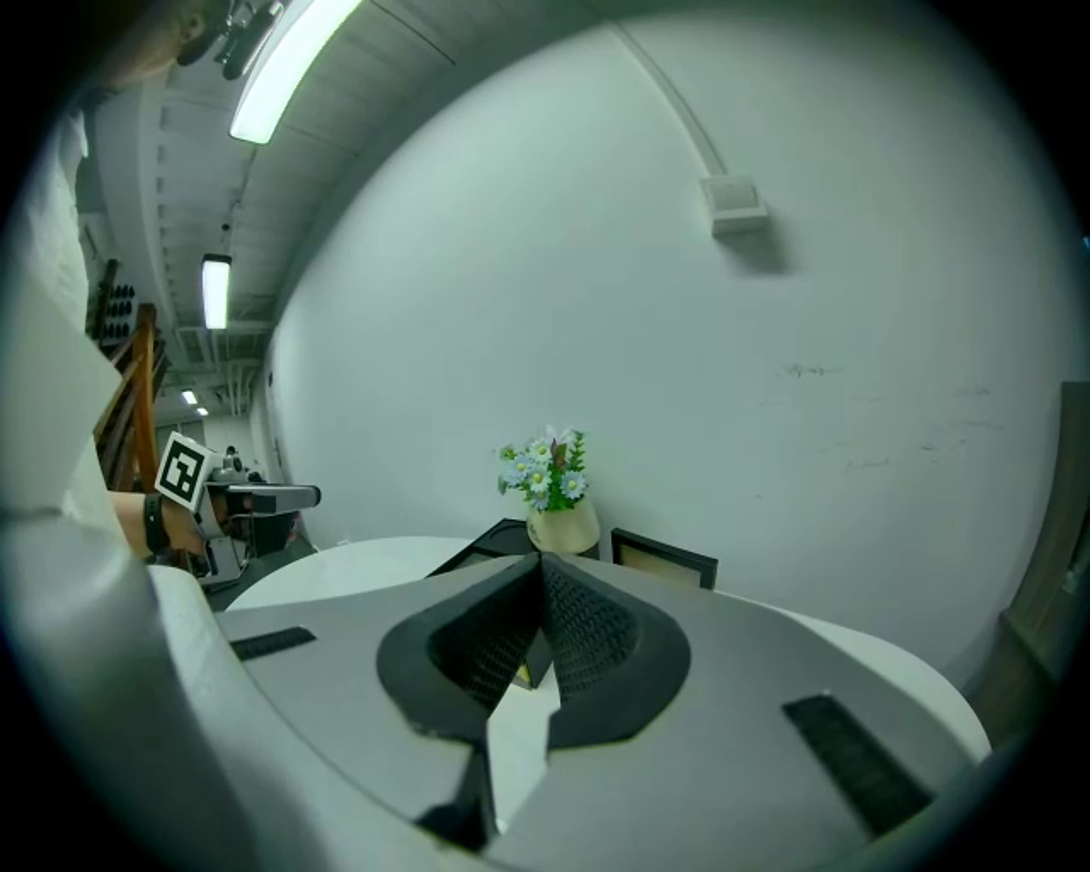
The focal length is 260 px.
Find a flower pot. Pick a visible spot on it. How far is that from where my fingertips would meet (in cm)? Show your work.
Where the fingertips would meet: pixel (529, 552), depth ~ 10.7 cm
Flower pot: pixel (569, 532), depth ~ 35.8 cm
Forward = object depth - fingertip depth = 35.8 - 10.7 = 25.1 cm
Right of the fingertips ~ 4.3 cm
Down from the fingertips ~ 9.4 cm
Distance = sqrt(forward**2 + right**2 + down**2) = sqrt(25.1**2 + 4.3**2 + 9.4**2) = 27.1 cm
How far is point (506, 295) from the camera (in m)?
0.488
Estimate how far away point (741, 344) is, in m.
0.317
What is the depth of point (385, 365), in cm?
72.4
